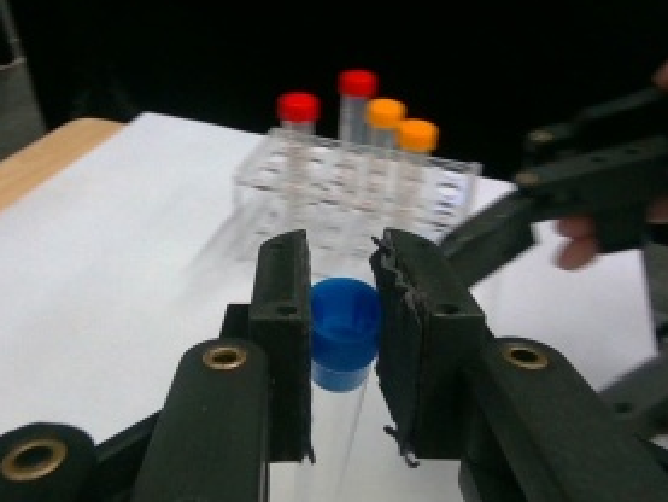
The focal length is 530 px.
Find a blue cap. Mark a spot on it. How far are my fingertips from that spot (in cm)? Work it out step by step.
Where the fingertips would meet: at (338, 294), depth ≈ 11.4 cm
Blue cap: at (346, 300), depth ≈ 9.9 cm
Forward = object depth - fingertip depth = 9.9 - 11.4 = -1.5 cm
Right of the fingertips ≈ 0.0 cm
Down from the fingertips ≈ 0.0 cm
Distance = √(forward² + right² + down²) = √((-1.5)² + 0.0² + 0.0²) = 1.5 cm
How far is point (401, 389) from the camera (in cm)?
8.5
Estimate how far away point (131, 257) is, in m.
0.40
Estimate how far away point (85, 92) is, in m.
1.42
